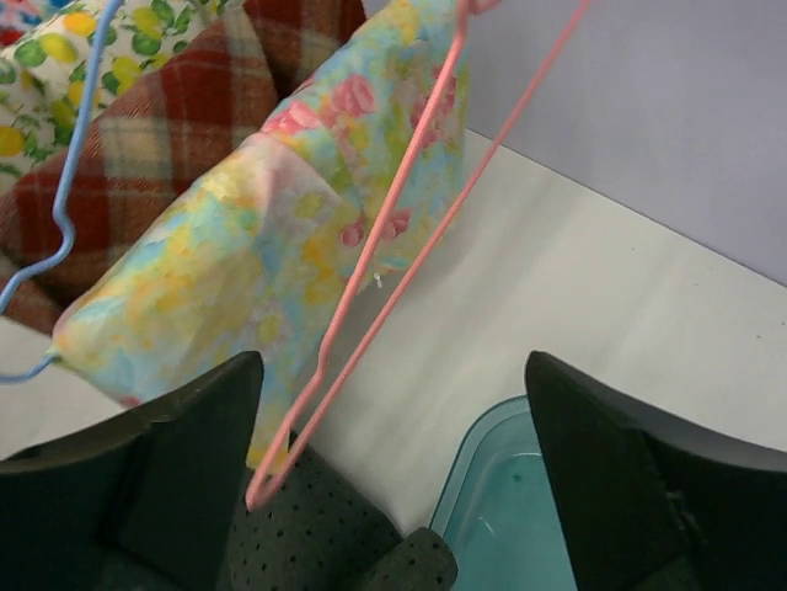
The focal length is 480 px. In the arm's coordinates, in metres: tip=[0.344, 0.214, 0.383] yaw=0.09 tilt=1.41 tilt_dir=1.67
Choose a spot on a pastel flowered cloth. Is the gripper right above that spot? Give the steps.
Pastel flowered cloth: at (241, 267)
Going straight down, the gripper lands at: (416, 516)
Gap right in the image ≈ -0.100 m
Gap up in the image ≈ 0.110 m
Image right, in the arm's axes = (cos(yaw), sin(yaw)) = (cos(0.09), sin(0.09)) = (0.996, 0.090)
Image up, in the arm's axes = (-sin(yaw), cos(yaw)) = (-0.090, 0.996)
Move = gap right × image right + gap up × image up = -0.100 × (0.996, 0.090) + 0.110 × (-0.090, 0.996) = (-0.110, 0.101) m
Goal = tip + move = (0.344, 0.214) + (-0.110, 0.101) = (0.234, 0.315) m
Distance to move = √((-0.110)² + 0.101²) = 0.149 m
Lined up (within 0.02 m)? 0.149 ≥ 0.02, so no
